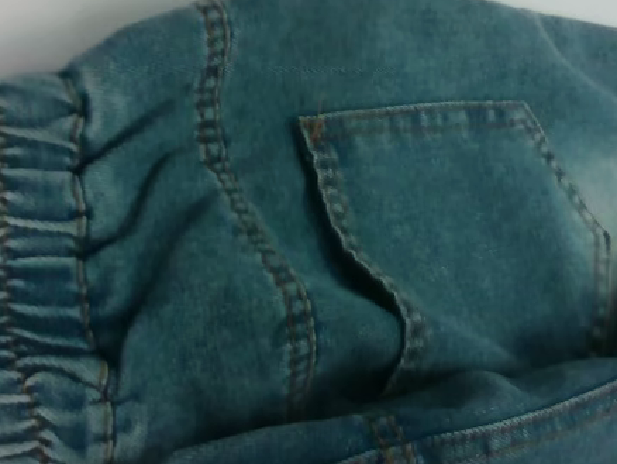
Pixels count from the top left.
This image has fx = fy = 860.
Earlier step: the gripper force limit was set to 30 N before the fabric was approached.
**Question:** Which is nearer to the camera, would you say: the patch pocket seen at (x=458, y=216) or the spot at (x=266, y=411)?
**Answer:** spot at (x=266, y=411)

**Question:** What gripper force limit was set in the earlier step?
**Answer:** The gripper force limit was set to 30 N.

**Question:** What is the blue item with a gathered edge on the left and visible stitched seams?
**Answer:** A pair of denim pants

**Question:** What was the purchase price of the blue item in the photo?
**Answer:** Cannot be determined from the photo

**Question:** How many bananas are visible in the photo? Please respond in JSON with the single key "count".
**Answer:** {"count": 0}

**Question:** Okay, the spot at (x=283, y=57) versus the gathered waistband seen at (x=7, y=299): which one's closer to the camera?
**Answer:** gathered waistband seen at (x=7, y=299)

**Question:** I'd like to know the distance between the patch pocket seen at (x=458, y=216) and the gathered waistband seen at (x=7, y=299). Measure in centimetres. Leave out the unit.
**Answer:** 16.9

